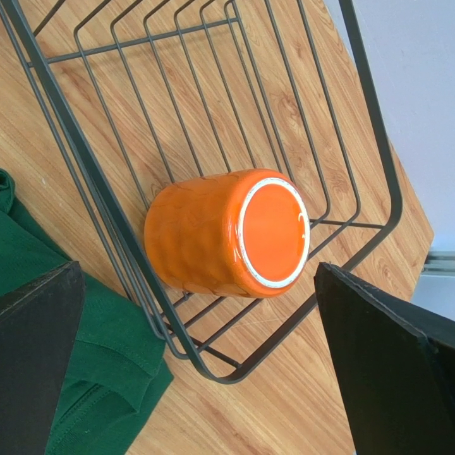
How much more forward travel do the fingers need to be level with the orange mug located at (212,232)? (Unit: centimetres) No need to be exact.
7cm.
